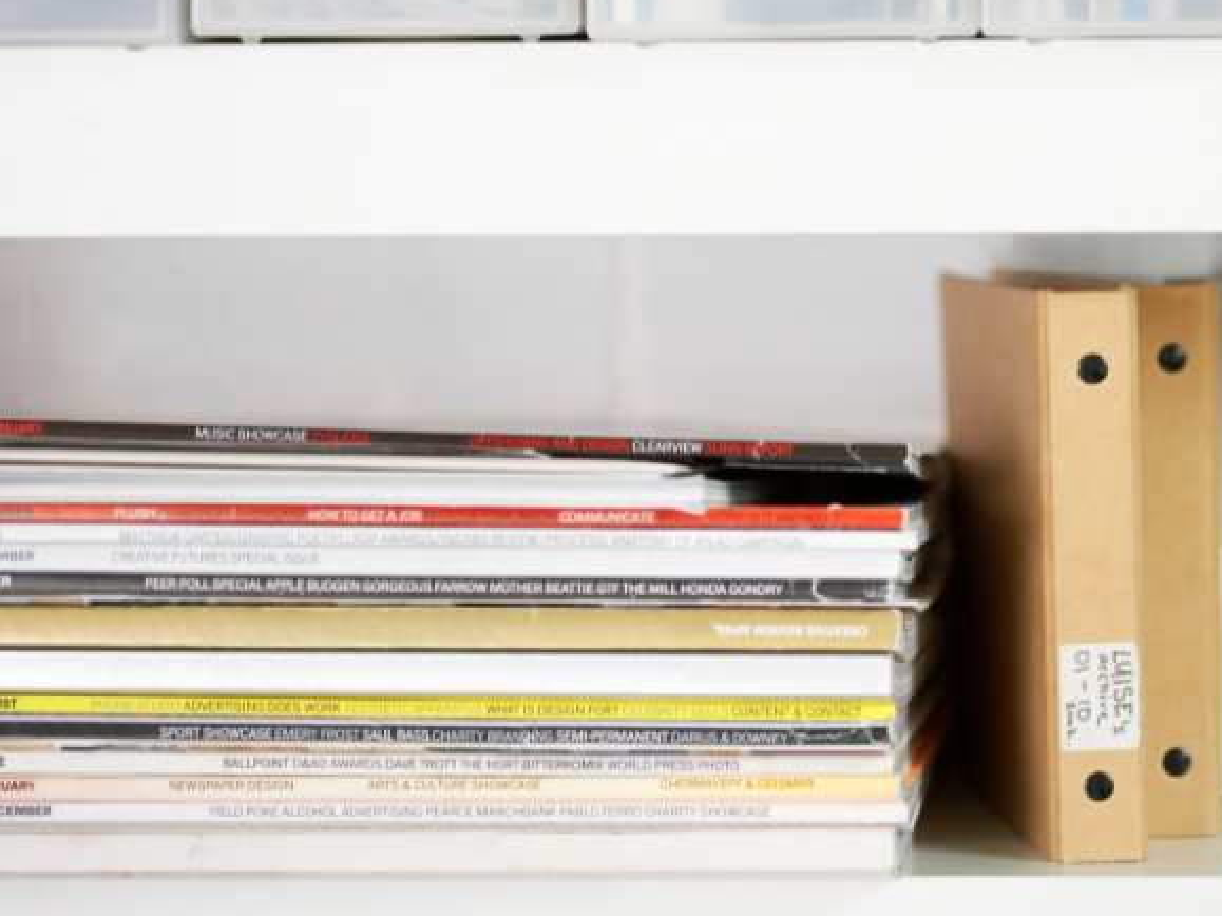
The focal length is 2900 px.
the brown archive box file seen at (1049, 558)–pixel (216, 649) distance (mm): 231
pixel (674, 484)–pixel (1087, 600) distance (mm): 119
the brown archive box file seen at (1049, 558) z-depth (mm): 803
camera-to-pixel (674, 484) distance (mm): 796
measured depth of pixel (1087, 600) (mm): 805
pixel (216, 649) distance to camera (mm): 796
